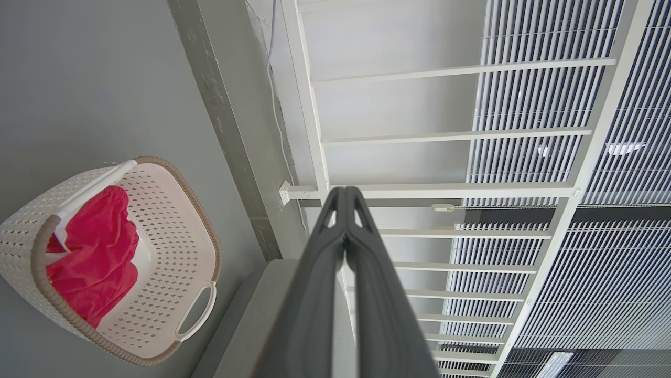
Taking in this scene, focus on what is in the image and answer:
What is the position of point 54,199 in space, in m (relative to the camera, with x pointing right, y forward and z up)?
(-0.334, 0.287, -0.023)

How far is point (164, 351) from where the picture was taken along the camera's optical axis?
0.377m

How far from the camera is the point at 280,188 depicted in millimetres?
975

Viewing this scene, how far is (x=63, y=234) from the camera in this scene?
0.972 ft

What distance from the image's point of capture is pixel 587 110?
0.693 meters

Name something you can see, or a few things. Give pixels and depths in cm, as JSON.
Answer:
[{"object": "basket", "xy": [173, 247], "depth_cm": 50.9}]

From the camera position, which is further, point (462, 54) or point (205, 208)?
point (462, 54)

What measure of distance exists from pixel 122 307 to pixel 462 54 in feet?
3.698

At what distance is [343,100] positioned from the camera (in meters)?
1.013

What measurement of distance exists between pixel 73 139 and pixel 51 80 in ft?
0.296

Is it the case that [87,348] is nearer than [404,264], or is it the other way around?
[87,348]

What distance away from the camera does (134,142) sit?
0.488 metres

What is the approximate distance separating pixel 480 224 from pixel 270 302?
847 mm

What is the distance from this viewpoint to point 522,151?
2.628 feet

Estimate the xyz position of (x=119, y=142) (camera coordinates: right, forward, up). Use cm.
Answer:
(-39.6, 45.8, 7.0)

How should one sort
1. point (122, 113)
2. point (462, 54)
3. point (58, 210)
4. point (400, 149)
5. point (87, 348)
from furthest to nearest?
point (400, 149) → point (462, 54) → point (122, 113) → point (87, 348) → point (58, 210)

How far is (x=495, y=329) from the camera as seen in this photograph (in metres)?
1.213

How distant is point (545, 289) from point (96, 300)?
4.915 ft
